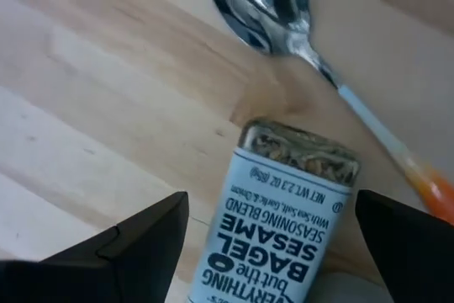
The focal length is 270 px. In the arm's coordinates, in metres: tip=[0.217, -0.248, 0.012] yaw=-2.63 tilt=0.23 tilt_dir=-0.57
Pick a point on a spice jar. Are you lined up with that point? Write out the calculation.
Spice jar: pixel (292, 172)
Where the gripper would land: (273, 201)
Offset right in the image ≈ 0.006 m
Offset up in the image ≈ 0.015 m
Image right, in the arm's axes = (cos(yaw), sin(yaw)) = (cos(-2.63), sin(-2.63)) = (-0.872, -0.490)
Image up, in the arm's axes = (-sin(yaw), cos(yaw)) = (0.490, -0.872)
Move = offset right · image right + offset up · image up = 0.006 · (-0.872, -0.490) + 0.015 · (0.490, -0.872) = (0.002, -0.016) m
New position = tip + move = (0.217, -0.248) + (0.002, -0.016) = (0.219, -0.264) m
Distance to move = √(0.002² + (-0.016)²) = 0.016 m
Lined up (within 0.02 m)? 0.016 < 0.02, so yes
